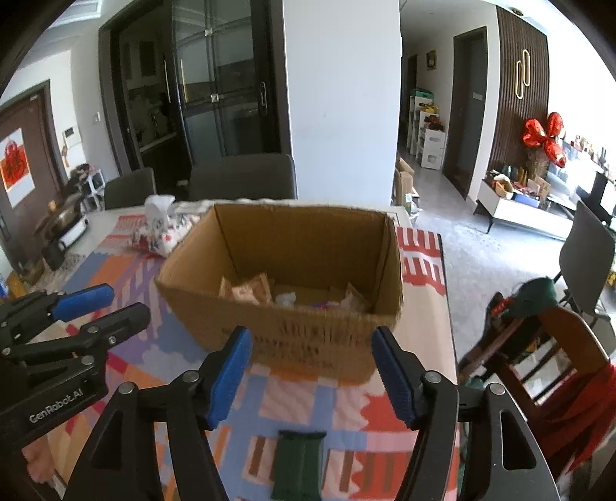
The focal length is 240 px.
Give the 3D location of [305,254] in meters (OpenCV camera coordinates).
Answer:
(-0.008, -0.014, 0.326)

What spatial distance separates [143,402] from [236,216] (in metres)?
0.274

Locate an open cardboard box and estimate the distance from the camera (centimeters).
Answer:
[300, 332], 19.0 centimeters

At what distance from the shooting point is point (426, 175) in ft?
8.968

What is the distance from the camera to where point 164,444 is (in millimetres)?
190

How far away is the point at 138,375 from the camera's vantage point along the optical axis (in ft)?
0.851

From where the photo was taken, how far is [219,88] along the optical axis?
1099mm

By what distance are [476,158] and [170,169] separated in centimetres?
334.2

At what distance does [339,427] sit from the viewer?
0.223 m

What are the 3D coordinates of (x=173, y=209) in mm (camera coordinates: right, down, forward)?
(-430, -176, 638)

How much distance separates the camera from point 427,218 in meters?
1.924

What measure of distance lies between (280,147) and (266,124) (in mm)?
191

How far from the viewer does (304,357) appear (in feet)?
0.752

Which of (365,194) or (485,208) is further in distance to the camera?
(485,208)

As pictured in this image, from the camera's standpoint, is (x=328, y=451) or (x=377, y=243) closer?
(x=328, y=451)

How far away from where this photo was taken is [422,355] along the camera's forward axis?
0.927 ft

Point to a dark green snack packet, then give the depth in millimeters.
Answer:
[298, 463], 185 millimeters

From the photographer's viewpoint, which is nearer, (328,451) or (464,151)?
(328,451)

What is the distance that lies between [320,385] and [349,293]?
134mm
